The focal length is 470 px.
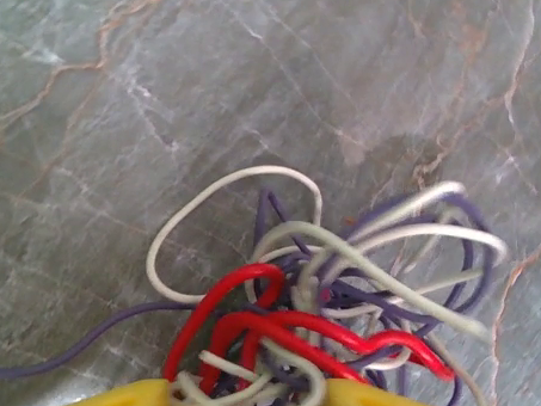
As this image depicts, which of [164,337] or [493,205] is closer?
[164,337]

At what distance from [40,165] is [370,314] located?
0.292 ft

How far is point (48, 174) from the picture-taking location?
0.305 feet

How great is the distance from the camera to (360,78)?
133 millimetres

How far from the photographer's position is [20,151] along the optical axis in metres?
0.090

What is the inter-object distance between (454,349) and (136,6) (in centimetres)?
14.8

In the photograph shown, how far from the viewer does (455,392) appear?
16.9 cm

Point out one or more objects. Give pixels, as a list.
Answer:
- cables (291, 333)

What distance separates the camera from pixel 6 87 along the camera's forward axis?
0.088 meters

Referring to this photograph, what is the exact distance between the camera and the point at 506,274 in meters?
0.178

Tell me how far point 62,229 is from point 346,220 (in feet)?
0.251

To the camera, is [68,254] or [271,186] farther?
[271,186]

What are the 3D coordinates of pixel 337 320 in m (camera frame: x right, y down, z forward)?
(0.017, 0.031, 0.123)

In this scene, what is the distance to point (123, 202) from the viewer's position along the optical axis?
10.2 cm

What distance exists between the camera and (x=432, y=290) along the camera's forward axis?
0.158 meters

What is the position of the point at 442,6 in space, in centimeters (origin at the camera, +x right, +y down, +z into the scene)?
(5.1, -5.8, 14.6)

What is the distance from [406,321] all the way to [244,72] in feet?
0.259

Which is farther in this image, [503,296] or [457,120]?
[503,296]
